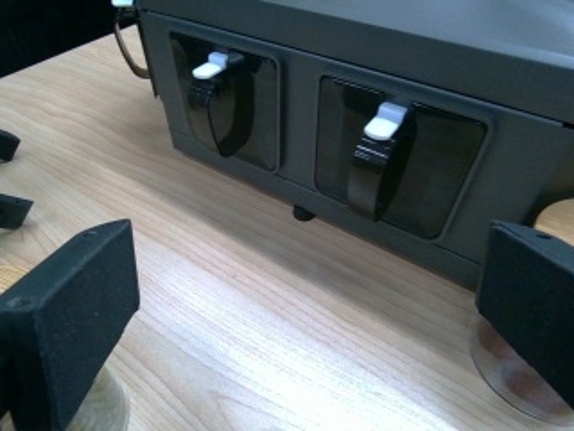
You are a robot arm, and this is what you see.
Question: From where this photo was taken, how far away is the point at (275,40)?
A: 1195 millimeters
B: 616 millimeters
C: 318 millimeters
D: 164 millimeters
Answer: D

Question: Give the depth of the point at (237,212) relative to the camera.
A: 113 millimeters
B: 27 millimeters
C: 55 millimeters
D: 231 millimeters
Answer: D

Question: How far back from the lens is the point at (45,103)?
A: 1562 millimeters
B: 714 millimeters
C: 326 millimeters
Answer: C

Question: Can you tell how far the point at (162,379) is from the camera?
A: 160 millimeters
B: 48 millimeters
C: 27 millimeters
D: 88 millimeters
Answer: A

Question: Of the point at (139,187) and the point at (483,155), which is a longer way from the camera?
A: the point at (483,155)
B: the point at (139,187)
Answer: B

